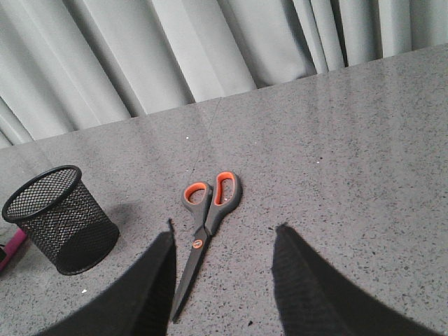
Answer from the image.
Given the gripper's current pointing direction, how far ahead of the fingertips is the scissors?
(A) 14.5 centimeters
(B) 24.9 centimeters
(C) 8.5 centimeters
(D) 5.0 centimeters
(B) 24.9 centimeters
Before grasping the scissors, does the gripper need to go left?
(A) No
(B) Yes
(B) Yes
